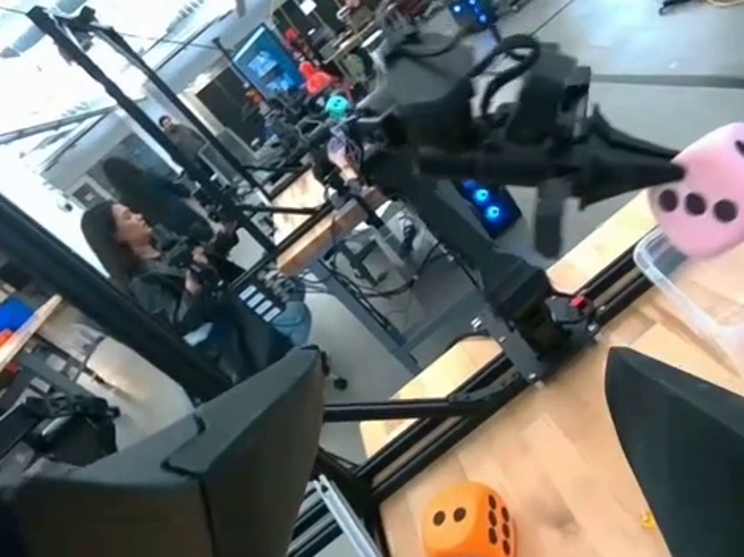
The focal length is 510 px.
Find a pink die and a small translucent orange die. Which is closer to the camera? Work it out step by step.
Pink die: at (740, 190), depth ≈ 37.7 cm
Small translucent orange die: at (469, 537), depth ≈ 53.4 cm
Compare the depths: 37.7 < 53.4
Closer: pink die
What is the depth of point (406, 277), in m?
2.58
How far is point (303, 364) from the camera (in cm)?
9.4
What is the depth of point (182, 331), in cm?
201.7
